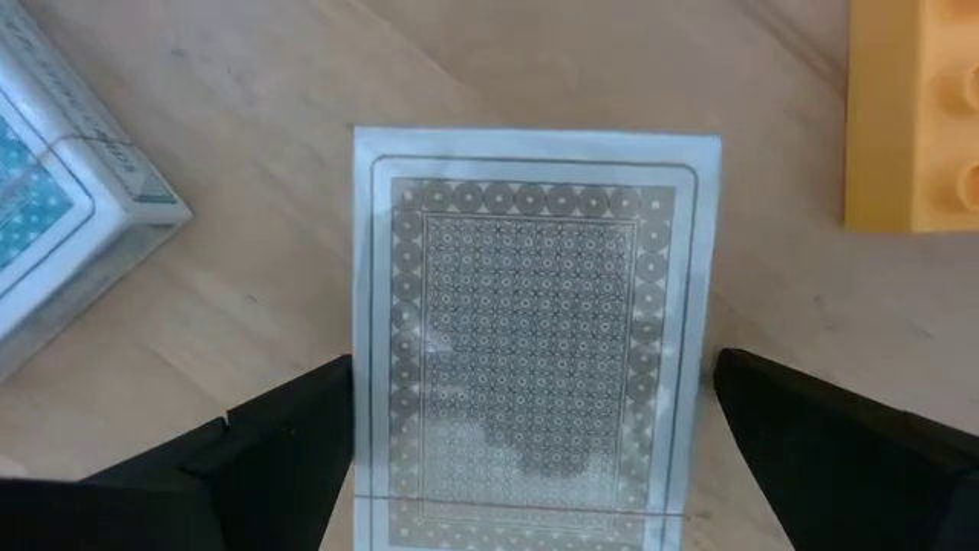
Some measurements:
how far the grey-backed picture card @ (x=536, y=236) from gripper fingers
(in inches)
1.3 inches.
